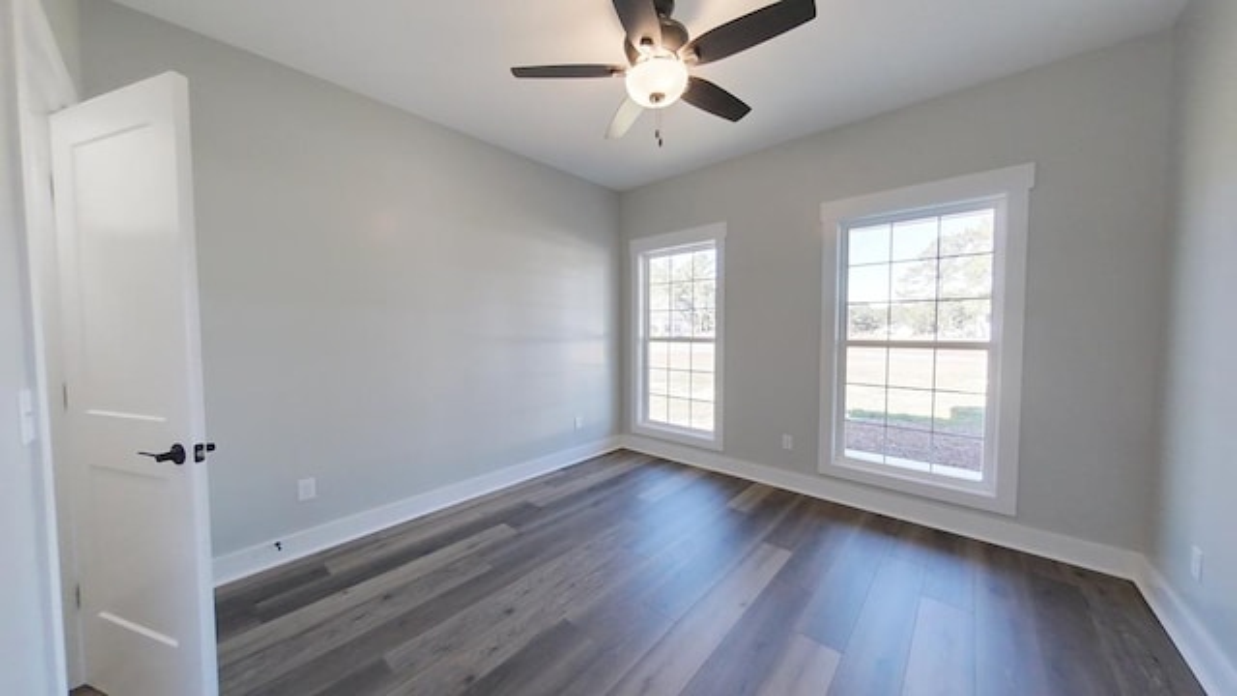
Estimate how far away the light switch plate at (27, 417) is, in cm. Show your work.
Edges: (24, 389), (28, 444)
Physical span ≈ 13.2 cm
Span in pixels = √((28 − 24)² + (444 − 389)²) = 55 px
Focal length ≈ 430 px
Distance from the camera = focal length × physical span / span in pixels = 430 × 13.2 / 55 = 103.2 cm
